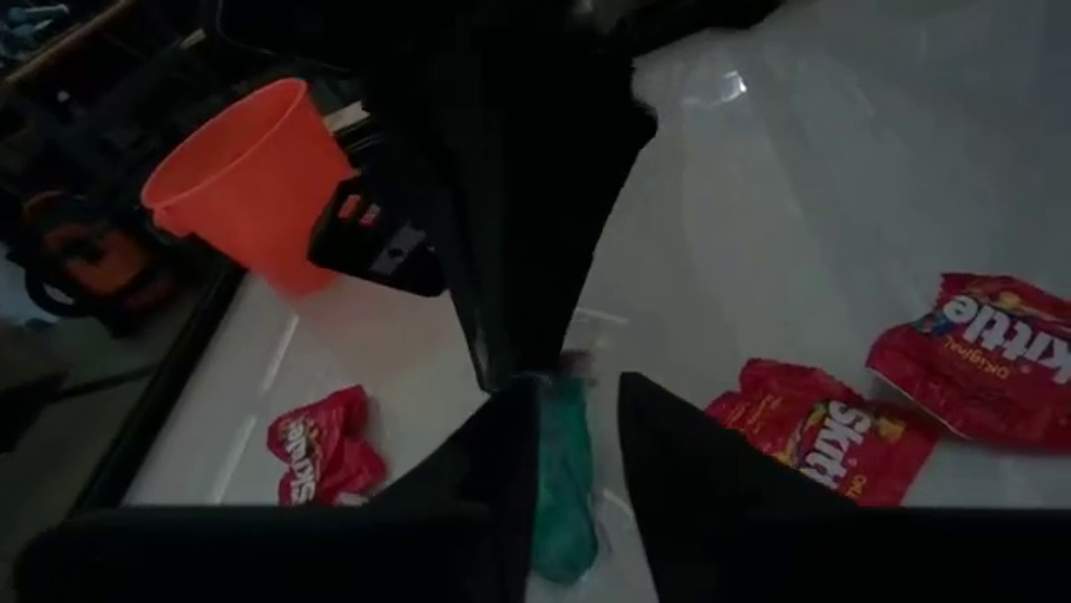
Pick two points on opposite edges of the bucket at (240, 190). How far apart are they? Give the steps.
Physical span ≈ 16.9 cm
Edge pixels: (210, 119), (309, 292)
Apparent span = √((309 - 210)² + (292 - 119)²) = 199 px
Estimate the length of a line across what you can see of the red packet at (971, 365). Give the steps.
Physical span ≈ 5.6 cm
Edge pixels: (966, 435), (978, 277)
Apparent span = √((978 - 966)² + (435 - 277)²) = 158 px
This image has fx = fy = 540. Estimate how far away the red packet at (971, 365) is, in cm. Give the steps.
Depth = focal length × physical span / apparent span = 540 × 5.6 / 158 = 19.1 cm
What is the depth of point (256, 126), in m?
0.449
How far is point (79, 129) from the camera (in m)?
2.692
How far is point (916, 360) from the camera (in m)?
0.189
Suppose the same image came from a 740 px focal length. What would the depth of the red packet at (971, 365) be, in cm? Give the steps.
Depth = focal length × physical span / apparent span = 740 × 5.6 / 158 = 26.2 cm
